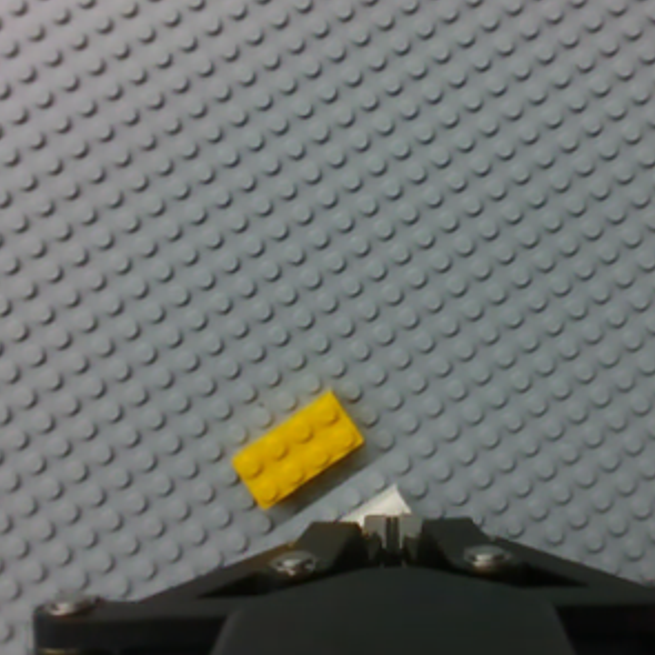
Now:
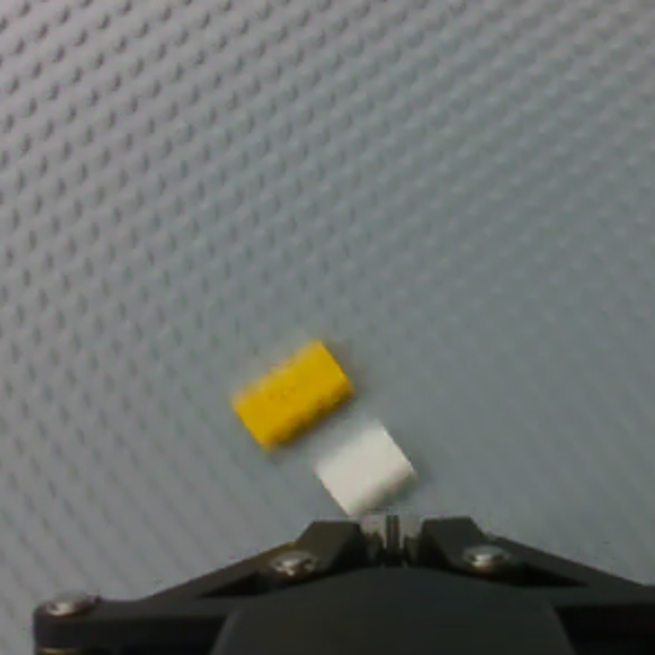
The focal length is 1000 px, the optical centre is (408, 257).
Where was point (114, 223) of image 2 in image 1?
[105, 248]
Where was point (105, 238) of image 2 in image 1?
[94, 265]
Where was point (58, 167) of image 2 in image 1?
[48, 185]
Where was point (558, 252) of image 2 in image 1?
[589, 296]
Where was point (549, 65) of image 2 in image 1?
[586, 93]
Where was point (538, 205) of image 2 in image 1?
[569, 244]
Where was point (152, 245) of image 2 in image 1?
[146, 272]
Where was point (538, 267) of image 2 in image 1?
[567, 312]
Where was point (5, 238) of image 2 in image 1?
out of view
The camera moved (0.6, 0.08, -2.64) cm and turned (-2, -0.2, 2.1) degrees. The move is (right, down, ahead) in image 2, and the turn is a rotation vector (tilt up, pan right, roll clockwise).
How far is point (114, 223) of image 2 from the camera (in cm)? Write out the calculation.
Same point in image 1: (105, 248)
Lens distortion: small
With the camera's turn undone = (105, 248) rotated by (2, 0.2, -2.1) degrees = (108, 224)
Parallax in x = 108 − 114 = -6 px, too small to triangulate
Estimated depth ≈ 30.7 cm
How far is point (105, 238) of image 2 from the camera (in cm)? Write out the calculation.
Same point in image 1: (94, 265)
Lens distortion: small
With the camera's turn undone = (94, 265) rotated by (2, 0.2, -2.1) degrees = (98, 242)
Parallax in x = 98 − 105 = -7 px, too small to triangulate
Estimated depth ≈ 30.6 cm
